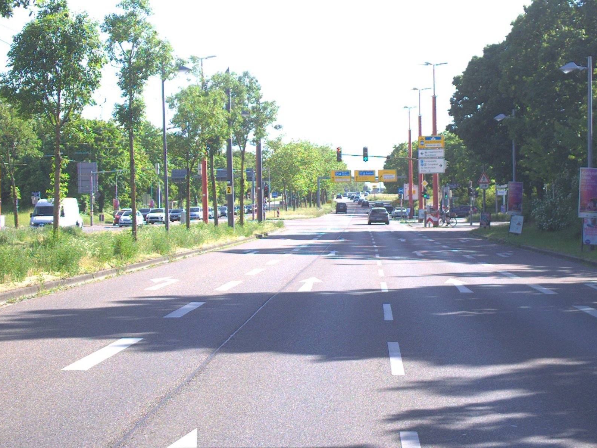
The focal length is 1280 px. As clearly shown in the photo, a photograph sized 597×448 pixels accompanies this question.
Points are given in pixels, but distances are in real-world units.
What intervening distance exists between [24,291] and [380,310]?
6068 millimetres

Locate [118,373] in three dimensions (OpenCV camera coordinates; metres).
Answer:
(-1.61, 1.33, 11.44)

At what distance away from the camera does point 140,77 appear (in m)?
37.8

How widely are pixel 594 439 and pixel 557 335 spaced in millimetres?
6881

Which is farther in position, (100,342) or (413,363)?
(100,342)

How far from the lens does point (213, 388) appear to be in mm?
10691

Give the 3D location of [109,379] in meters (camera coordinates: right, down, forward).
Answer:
(-1.65, 1.35, 11.18)

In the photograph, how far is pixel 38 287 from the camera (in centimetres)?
2162

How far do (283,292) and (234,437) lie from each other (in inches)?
551

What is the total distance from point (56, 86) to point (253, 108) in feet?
96.6

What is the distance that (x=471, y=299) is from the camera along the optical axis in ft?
69.0

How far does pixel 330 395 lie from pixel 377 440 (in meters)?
1.86

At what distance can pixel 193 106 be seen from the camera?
47243 millimetres

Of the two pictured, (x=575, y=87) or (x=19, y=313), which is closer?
(x=19, y=313)

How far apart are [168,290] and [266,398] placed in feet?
41.6

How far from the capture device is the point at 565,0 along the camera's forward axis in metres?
54.7

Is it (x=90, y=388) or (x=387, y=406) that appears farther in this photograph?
(x=90, y=388)

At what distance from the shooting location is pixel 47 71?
27613mm

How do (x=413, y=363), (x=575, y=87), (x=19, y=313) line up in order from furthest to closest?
(x=575, y=87)
(x=19, y=313)
(x=413, y=363)

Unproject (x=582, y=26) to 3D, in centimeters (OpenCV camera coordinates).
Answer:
(1309, -905, 5913)

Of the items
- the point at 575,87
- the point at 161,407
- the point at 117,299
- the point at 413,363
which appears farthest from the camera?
the point at 575,87

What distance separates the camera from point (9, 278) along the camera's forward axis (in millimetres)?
21669

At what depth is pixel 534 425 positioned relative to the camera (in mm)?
8983
